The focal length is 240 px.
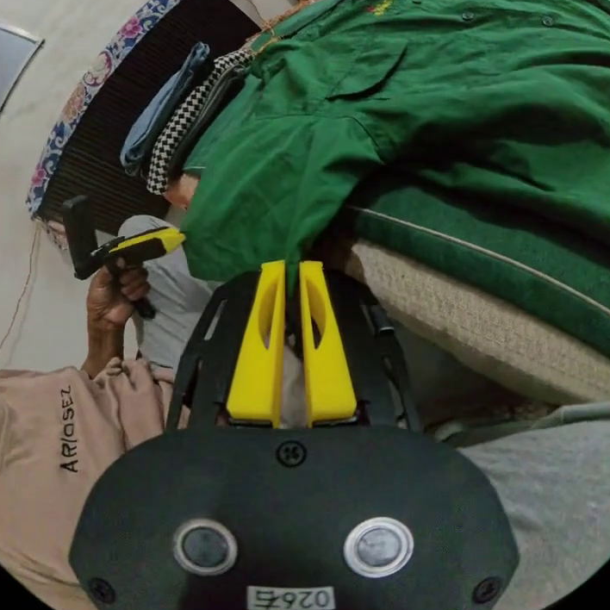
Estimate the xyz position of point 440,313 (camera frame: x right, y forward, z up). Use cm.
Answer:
(10.6, 17.3, -0.9)

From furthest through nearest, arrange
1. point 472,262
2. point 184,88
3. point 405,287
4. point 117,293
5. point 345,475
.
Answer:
point 184,88 > point 117,293 > point 405,287 > point 472,262 > point 345,475

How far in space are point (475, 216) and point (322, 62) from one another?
311 mm

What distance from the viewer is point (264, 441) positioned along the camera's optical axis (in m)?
0.051

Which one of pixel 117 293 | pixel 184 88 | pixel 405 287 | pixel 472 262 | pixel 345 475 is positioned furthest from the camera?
pixel 184 88

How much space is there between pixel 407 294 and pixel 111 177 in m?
1.253

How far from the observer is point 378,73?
0.188 m

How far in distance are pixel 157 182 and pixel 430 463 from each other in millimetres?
758

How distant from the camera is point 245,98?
453 millimetres

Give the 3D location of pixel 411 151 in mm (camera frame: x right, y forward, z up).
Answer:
(91, 163, 124)

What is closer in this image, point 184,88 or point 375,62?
point 375,62

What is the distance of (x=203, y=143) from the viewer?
0.512 m

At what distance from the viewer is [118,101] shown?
0.580 metres

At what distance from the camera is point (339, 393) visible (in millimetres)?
68

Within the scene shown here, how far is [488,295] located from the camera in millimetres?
145

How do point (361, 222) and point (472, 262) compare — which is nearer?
point (472, 262)

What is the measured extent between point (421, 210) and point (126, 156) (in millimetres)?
732

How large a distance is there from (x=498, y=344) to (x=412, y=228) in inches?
4.29

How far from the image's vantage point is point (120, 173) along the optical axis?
0.791 metres

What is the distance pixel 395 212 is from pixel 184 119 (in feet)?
2.131

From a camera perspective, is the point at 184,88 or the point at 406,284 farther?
the point at 184,88

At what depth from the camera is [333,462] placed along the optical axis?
48 mm

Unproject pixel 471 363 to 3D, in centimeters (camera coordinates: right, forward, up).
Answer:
(13.7, 17.2, -5.2)
